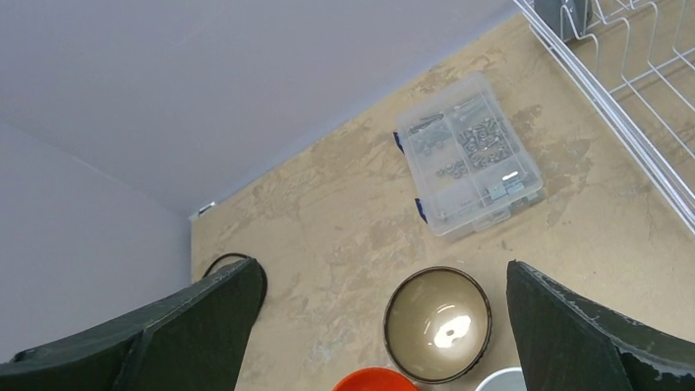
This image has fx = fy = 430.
Looking at the image, does the brown bowl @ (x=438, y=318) sit to the right of the end effector?
[1] No
[2] Yes
2
How far forward is the brown bowl, measured from the fingertips along where the gripper points?
[1] 47.9 cm
[2] 91.7 cm
[3] 25.0 cm
[4] 13.1 cm
4
